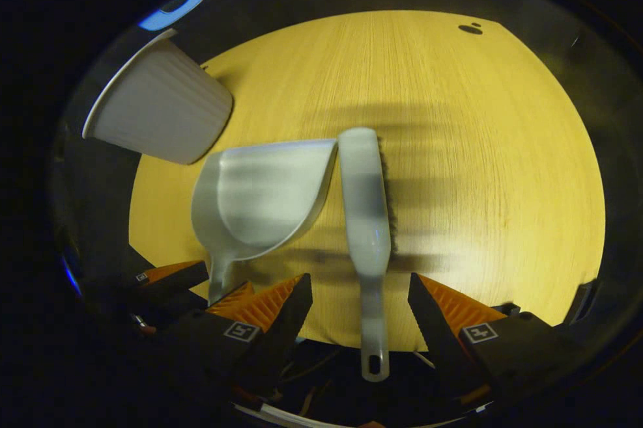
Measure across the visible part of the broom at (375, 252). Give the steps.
True size ~ 3.2 cm
Endpoints: (350, 256), (390, 251)
Size in the image = sqrt((390 - 350)**2 + (256 - 251)**2) = 40 px
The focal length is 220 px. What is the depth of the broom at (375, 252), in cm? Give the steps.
Distance = focal length * true size / size in the image = 220 * 3.2 / 40 = 17.6 cm
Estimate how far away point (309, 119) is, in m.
0.233
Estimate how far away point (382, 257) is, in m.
0.165
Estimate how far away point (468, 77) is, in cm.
19.6
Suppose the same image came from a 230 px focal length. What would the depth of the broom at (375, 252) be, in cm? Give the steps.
Distance = focal length * true size / size in the image = 230 * 3.2 / 40 = 18.4 cm
